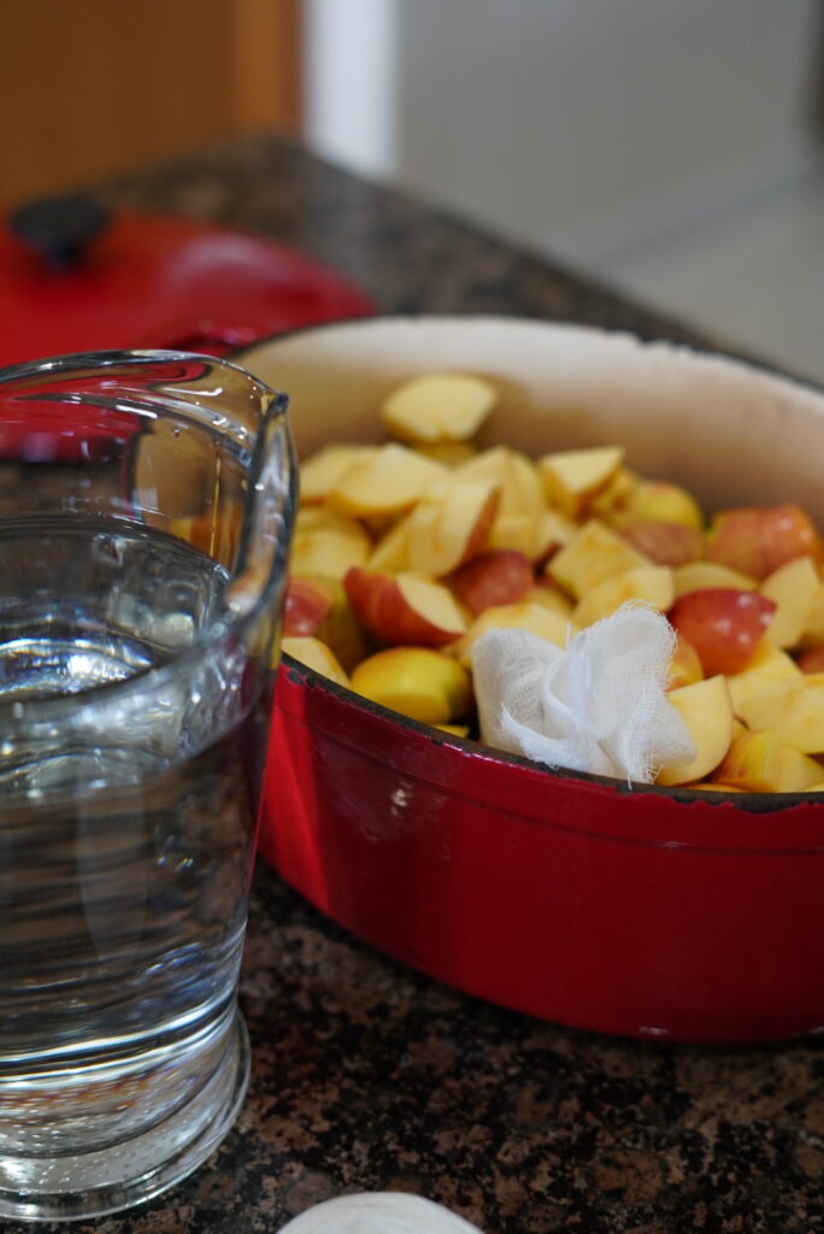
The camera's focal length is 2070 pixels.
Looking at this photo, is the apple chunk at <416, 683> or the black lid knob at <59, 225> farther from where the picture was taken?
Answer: The black lid knob is deeper.
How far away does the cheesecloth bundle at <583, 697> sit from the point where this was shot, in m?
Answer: Roughly 0.666 m.
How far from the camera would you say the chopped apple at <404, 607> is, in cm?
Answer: The camera is 75.4 cm from the chopped apple at <404, 607>.
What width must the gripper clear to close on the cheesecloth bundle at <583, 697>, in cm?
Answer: About 6.5 cm across.
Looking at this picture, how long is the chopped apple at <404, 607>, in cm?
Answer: Approximately 4.8 cm.
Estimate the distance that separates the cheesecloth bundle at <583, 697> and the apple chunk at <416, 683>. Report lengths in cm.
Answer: Somewhere around 8.1 cm.
